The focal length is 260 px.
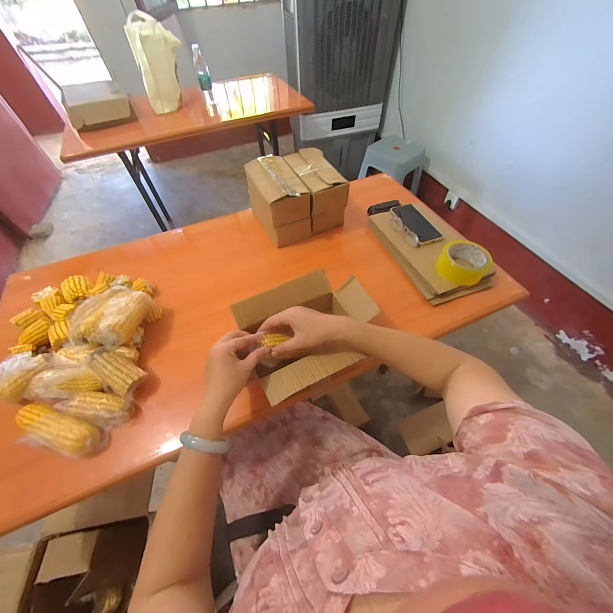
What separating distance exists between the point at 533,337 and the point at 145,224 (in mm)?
2623

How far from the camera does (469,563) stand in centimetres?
16.2

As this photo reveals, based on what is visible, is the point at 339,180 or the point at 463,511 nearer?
the point at 463,511

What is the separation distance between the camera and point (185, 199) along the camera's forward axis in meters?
2.203

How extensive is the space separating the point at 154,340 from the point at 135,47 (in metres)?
1.493

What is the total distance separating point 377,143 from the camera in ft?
5.540

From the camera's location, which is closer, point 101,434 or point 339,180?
point 101,434

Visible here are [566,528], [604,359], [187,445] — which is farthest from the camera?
[604,359]

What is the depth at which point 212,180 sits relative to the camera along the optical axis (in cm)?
230.8

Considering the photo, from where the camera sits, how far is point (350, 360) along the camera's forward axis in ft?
1.520

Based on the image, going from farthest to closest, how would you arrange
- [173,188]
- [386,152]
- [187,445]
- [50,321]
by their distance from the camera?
[173,188]
[386,152]
[50,321]
[187,445]

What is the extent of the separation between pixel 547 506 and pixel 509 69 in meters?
1.822

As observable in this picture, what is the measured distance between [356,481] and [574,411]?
1457 millimetres

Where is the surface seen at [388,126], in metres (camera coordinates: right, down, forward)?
(0.634, -1.389, 2.004)

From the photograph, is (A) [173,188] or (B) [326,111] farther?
(A) [173,188]

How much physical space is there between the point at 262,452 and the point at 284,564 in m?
0.405

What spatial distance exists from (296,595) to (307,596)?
0.012m

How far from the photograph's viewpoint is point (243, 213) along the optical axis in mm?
831

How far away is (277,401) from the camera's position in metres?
0.431

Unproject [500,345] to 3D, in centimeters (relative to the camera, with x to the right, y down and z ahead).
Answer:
(103.1, 20.5, 137.8)

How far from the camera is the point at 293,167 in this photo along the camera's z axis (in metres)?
0.736

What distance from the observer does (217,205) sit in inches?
86.58

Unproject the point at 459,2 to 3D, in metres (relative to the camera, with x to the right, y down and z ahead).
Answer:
(0.779, -1.550, 1.323)
